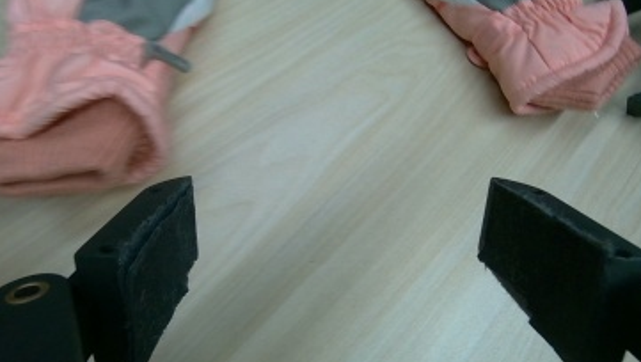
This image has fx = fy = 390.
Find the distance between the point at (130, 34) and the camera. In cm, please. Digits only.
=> 18.6
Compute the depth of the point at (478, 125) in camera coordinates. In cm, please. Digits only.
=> 25.3
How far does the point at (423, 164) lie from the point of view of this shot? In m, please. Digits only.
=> 0.233
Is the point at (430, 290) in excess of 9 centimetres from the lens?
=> Yes
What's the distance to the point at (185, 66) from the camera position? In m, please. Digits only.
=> 0.203
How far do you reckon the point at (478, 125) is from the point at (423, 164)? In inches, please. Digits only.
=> 2.1
